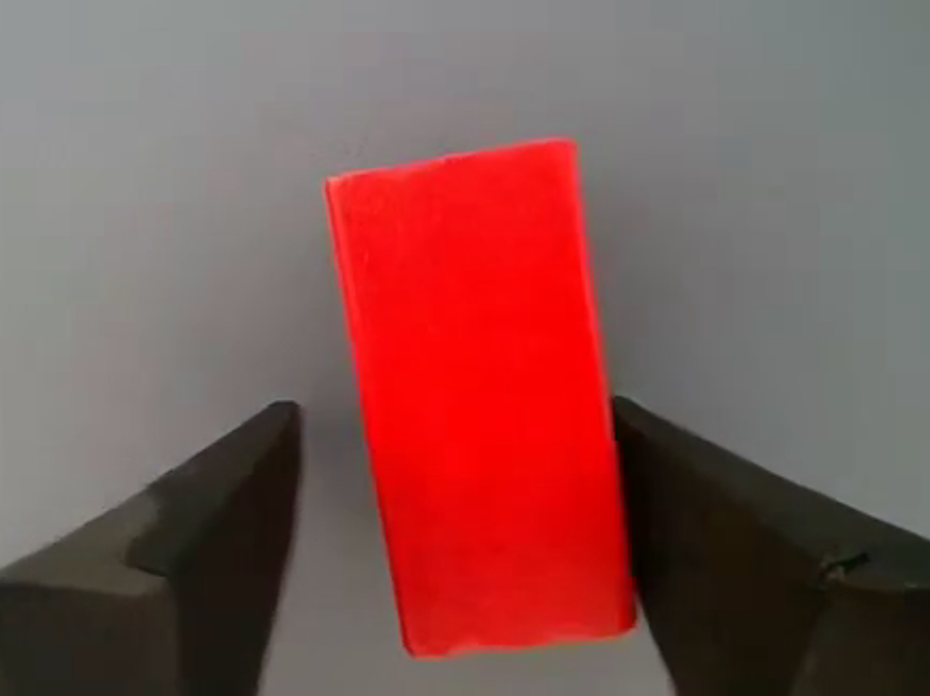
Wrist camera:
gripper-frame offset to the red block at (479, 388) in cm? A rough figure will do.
right 0 cm, up 2 cm and back 2 cm

